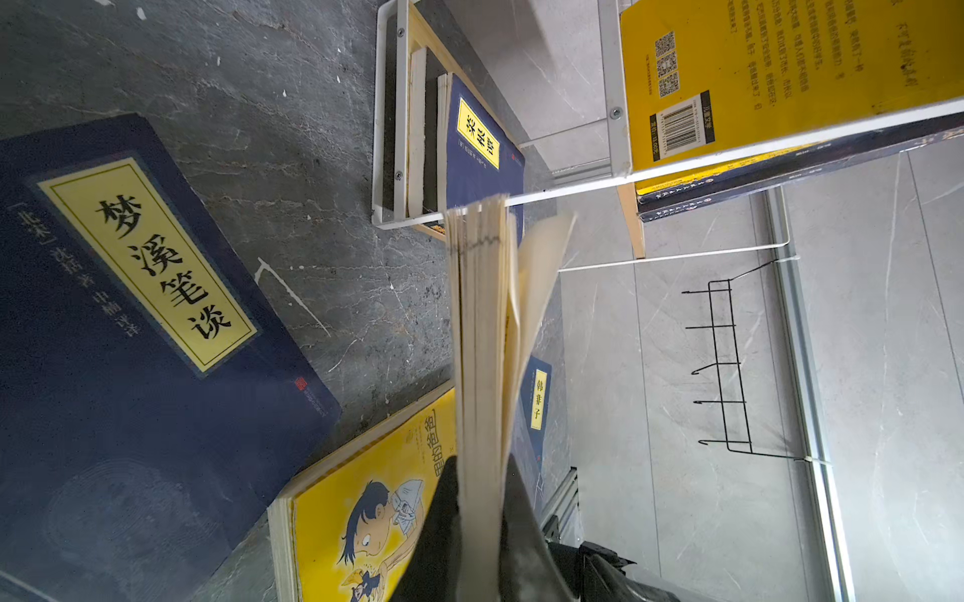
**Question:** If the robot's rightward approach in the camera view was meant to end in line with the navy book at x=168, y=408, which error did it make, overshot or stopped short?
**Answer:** overshot

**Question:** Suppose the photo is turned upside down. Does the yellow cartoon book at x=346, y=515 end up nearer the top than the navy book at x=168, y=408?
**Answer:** yes

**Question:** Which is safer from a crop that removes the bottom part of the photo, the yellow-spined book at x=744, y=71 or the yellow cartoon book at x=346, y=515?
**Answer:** the yellow-spined book

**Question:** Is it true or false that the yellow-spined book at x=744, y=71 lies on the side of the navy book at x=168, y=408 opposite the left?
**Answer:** true

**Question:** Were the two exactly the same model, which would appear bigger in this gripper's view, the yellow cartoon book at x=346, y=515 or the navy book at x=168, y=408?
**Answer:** the navy book

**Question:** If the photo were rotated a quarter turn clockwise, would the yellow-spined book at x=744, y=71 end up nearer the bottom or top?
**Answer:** bottom

